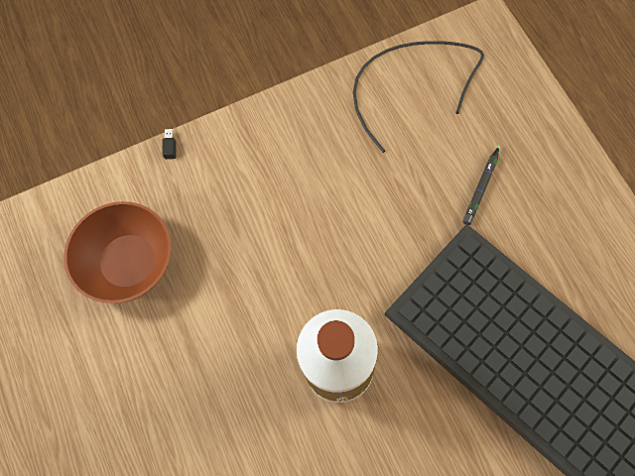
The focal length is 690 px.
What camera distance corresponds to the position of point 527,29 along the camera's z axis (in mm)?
1872

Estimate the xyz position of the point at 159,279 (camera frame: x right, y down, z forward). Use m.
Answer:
(-0.157, 0.041, 0.692)

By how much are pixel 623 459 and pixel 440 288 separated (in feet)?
0.767

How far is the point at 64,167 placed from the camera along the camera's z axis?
1799 millimetres

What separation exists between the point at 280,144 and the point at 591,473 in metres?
0.462

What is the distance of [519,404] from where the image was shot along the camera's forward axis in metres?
0.654

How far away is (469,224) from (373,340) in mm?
207

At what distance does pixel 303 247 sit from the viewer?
0.734 meters

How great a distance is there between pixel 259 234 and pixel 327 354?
23.0cm

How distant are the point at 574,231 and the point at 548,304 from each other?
95 millimetres

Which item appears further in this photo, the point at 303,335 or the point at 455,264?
the point at 455,264

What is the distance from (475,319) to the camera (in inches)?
26.88

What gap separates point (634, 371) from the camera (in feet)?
2.171

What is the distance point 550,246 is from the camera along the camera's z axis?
0.721m

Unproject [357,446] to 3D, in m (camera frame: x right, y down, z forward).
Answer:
(0.039, 0.202, 0.665)

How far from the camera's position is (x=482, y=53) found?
2.618 ft

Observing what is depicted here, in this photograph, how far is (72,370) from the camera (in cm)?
70.3

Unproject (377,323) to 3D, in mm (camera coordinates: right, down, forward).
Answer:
(61, 88, 704)

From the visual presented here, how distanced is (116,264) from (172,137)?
0.153 m
